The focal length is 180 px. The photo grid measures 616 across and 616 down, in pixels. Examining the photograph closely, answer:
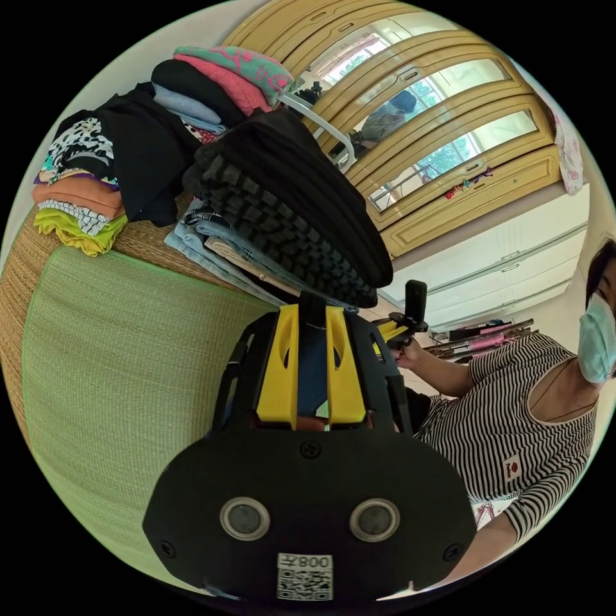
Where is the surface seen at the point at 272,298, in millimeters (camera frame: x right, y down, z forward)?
(-95, -36, 421)

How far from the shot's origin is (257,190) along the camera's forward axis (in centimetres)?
18.9

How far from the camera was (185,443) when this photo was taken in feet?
0.755

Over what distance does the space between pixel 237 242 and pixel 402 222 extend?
3.928 ft

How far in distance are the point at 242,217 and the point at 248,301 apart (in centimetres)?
20.4

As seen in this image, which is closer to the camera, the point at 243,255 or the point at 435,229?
the point at 243,255

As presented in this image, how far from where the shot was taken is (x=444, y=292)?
159.8cm

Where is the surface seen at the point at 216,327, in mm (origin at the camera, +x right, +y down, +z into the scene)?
(-198, 28, 343)

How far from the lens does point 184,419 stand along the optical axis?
249mm

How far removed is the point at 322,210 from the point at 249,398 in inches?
9.85

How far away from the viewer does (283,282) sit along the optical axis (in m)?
0.369

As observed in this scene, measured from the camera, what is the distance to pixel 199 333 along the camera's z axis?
1.050 feet

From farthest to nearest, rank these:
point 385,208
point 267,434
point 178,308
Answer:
1. point 385,208
2. point 178,308
3. point 267,434

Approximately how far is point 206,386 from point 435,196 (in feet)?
4.613

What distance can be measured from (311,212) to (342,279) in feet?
0.484

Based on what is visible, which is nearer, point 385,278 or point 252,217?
point 252,217

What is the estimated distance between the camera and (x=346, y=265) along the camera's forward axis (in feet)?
1.005

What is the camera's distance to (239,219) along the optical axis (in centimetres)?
24.1

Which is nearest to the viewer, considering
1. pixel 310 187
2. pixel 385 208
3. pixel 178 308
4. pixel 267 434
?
pixel 267 434

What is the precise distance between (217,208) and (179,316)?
0.726 ft

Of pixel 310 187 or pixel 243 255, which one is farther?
pixel 243 255

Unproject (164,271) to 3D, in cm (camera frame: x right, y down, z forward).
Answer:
(-30.9, -8.8, 29.6)

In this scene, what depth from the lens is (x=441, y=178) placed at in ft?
2.347
